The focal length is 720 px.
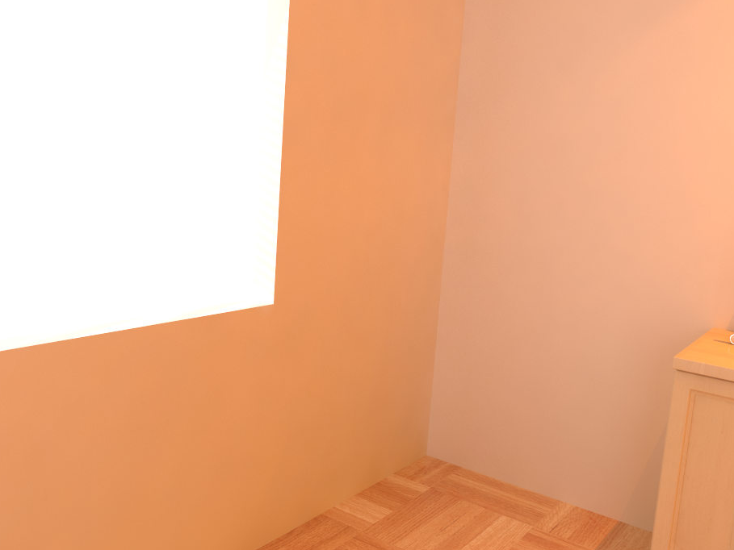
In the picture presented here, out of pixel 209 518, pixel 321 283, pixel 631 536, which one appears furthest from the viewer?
pixel 631 536

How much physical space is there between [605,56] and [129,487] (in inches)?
92.3

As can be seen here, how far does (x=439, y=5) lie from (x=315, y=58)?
86cm

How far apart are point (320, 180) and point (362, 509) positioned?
136 centimetres

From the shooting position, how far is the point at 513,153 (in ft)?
10.2

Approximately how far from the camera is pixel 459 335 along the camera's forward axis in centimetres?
336

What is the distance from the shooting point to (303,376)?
2.66m

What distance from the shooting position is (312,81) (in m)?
2.46

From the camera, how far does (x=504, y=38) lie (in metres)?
3.09

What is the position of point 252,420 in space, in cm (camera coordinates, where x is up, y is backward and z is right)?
(-50, -247, -39)

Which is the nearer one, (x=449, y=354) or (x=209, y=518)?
(x=209, y=518)

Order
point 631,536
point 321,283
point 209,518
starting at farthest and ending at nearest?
point 631,536 → point 321,283 → point 209,518

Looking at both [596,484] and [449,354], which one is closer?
[596,484]

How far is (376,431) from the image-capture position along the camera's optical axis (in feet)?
10.2

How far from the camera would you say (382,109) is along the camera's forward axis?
9.20 feet

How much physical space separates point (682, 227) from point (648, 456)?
0.93 m

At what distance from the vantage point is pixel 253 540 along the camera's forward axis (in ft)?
8.45

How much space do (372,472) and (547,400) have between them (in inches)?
32.6

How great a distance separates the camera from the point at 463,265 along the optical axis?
3.31 m

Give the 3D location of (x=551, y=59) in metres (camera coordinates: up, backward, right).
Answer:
(0.91, -2.98, 0.77)

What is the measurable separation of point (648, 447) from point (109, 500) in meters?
2.04

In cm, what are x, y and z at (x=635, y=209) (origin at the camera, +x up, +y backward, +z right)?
(26, -283, 107)
